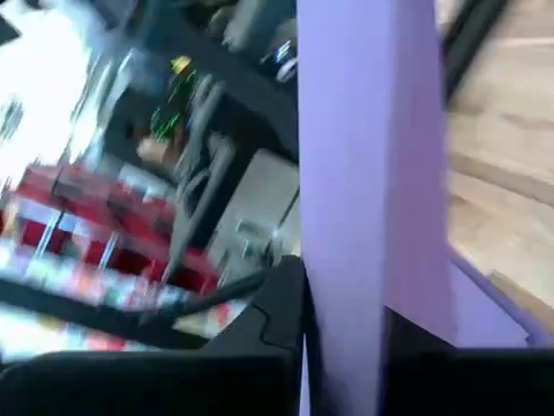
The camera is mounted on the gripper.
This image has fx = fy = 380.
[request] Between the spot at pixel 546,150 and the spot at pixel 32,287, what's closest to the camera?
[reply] the spot at pixel 546,150
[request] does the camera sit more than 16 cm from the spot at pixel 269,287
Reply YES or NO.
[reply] NO
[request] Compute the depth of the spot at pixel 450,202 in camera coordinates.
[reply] about 43.1 cm
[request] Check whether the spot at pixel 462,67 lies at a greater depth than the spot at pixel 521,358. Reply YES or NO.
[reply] YES
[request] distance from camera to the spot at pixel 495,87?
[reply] about 43.8 cm
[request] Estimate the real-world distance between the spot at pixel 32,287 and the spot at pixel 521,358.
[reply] about 55.0 cm
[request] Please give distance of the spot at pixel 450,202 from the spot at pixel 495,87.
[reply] about 14.6 cm
